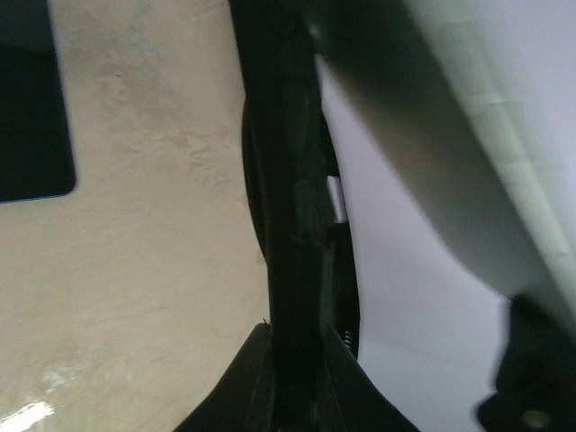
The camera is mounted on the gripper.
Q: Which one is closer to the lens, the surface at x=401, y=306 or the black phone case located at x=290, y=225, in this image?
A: The black phone case located at x=290, y=225
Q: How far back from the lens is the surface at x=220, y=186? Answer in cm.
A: 41 cm
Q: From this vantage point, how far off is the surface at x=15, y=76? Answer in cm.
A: 21 cm
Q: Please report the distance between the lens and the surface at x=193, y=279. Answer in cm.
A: 36 cm
